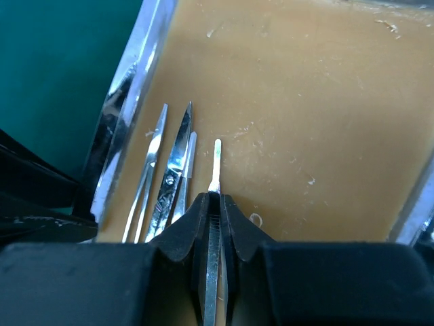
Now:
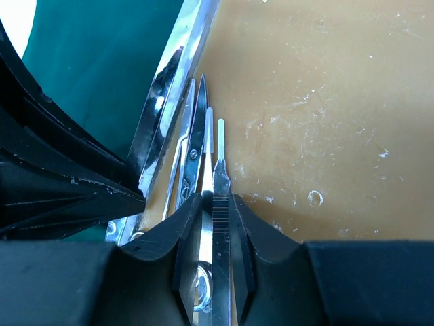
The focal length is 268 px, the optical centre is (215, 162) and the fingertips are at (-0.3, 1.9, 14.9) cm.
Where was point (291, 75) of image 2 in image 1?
[233, 107]
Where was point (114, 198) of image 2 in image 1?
[64, 229]
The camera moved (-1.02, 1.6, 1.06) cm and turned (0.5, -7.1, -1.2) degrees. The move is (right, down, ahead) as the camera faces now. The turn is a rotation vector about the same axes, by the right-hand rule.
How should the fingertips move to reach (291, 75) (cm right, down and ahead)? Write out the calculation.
In image 1: (233, 107)
Lens distortion: small
With the camera's turn undone = (233, 107) rotated by (-0.5, 7.1, 1.2) degrees = (268, 109)
Parallax in y = 109 - 75 = 34 px
Pixels from centre = 109 - 162 = -53 px
Depth = (focal length * move down - pixels from centre * move ahead) / parallax = (268 * 1.6 - (-53) * 1.06) / 34 = (428.8 - (-56.18)) / 34 = 484.98 / 34 = 14.3 cm
Right of the camera = (x - centre x) * depth / focal length = (291 - 215) * 14.3 / 268 = 4.1 cm
Down from the camera = (y - centre y) * depth / focal length = (75 - 162) * 14.3 / 268 = -4.6 cm
From the fingertips = (right, down, depth) - fingertips = (4.1, -4.6, 14.3) - (-0.3, 1.9, 14.9) = (4.4, -6.5, -0.6) cm
Would the fingertips close on that exact spot? no
